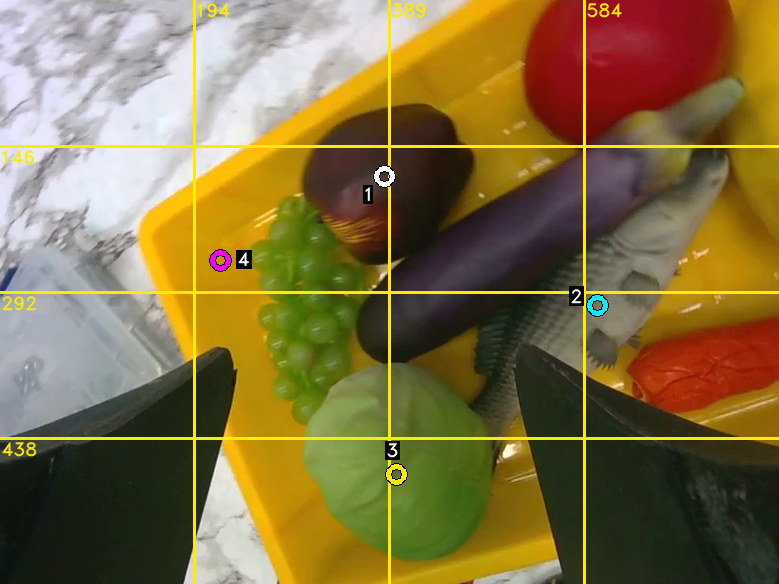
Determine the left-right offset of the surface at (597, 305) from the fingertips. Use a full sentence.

Centering the tool tip on the surface at (597, 305) calls for a sideways translation of 4 inches to the right.

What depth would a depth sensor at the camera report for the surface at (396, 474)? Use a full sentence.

From where the picture was taken, the surface at (396, 474) is about 8 inches away.

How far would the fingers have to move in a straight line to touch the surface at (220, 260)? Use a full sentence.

The separation between the fingertips and the surface at (220, 260) measures 8 inches.

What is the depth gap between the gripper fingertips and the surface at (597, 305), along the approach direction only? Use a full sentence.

Projected onto the approach axis, the distance from the fingertips to the surface at (597, 305) comes to 2 inches.

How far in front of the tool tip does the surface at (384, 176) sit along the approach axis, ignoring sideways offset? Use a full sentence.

Only counting the approach direction, the surface at (384, 176) is forward of the fingertip plane by 4 inches.

